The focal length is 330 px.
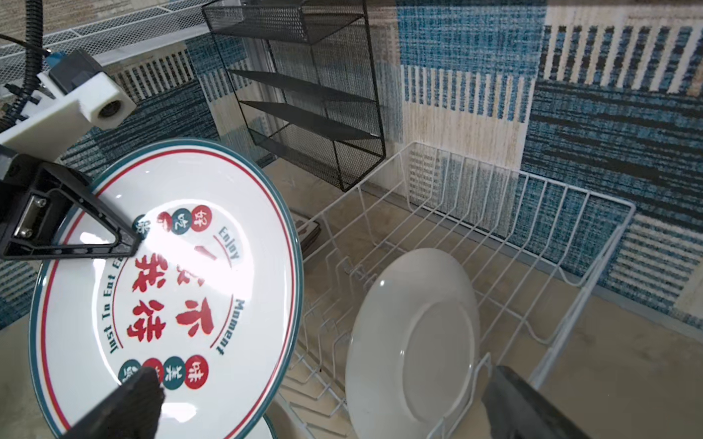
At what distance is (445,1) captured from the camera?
0.465 metres

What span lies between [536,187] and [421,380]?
343mm

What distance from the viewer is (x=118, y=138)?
2.206ft

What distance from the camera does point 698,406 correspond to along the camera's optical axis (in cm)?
39.0

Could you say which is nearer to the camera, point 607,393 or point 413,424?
point 413,424

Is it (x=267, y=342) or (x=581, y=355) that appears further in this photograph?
(x=581, y=355)

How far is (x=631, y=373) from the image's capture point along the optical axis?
418 mm

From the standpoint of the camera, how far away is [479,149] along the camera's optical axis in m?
0.556

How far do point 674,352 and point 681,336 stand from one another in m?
0.029

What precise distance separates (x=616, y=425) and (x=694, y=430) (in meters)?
0.068

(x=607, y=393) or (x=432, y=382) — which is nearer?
(x=432, y=382)

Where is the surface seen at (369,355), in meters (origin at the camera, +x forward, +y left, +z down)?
(0.290, -0.013, 0.106)

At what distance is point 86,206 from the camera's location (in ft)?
0.748

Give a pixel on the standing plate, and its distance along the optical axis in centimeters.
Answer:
[415,353], 31.4 centimeters

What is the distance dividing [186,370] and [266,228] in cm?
10.1

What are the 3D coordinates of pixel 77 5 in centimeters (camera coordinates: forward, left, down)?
(54.8, 50.0, -36.4)

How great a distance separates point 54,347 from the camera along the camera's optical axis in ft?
0.719

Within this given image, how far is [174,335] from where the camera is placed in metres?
0.223
